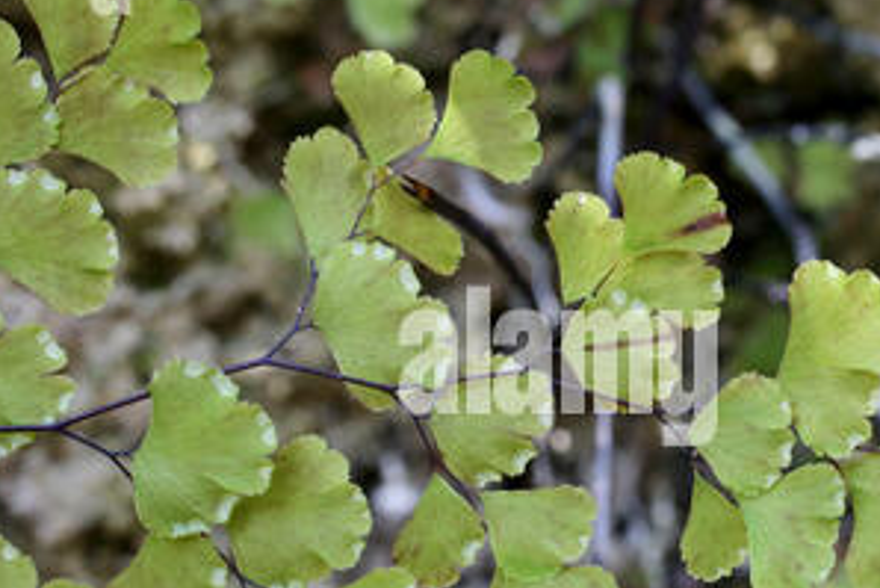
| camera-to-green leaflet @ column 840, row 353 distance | 11.5 cm |
